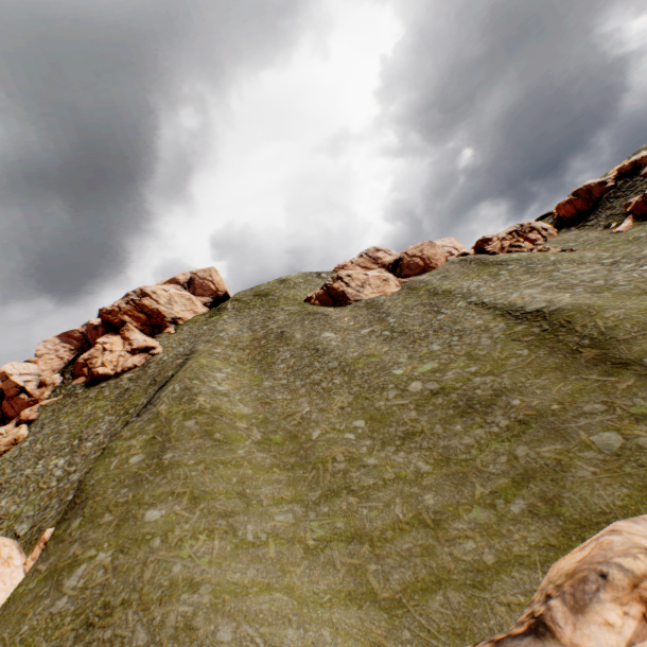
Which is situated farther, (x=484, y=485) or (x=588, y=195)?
(x=588, y=195)

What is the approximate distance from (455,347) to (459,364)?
122 inches

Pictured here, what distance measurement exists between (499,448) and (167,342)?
191 feet

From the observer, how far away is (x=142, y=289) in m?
68.3

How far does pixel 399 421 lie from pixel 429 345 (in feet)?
36.8

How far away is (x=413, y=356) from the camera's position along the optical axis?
107ft

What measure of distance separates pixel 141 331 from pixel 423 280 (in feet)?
174

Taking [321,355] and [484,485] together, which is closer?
[484,485]

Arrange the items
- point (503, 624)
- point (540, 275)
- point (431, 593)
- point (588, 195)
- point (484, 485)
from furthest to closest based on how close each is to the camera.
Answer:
point (588, 195), point (540, 275), point (484, 485), point (431, 593), point (503, 624)

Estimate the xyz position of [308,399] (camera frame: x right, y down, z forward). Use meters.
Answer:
(-1.45, 7.13, 32.00)

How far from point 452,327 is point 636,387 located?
17.2 metres

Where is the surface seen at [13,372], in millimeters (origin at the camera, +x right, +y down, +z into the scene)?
(-53362, 8489, 58510)

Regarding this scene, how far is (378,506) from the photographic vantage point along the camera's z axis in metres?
18.7

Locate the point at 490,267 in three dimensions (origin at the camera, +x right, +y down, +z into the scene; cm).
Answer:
(2224, -741, 4508)

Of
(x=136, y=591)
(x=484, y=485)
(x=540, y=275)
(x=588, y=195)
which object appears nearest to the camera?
(x=136, y=591)

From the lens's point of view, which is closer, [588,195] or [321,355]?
[321,355]

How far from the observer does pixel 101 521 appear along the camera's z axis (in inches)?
796

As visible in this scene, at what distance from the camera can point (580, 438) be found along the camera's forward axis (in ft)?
56.7

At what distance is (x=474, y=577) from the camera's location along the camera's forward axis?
13.6 m

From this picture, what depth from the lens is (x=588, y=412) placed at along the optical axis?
1842 centimetres

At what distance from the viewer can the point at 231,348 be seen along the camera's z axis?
50.5 m

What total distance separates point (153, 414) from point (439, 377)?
25.6m

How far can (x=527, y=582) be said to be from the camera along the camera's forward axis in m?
12.8
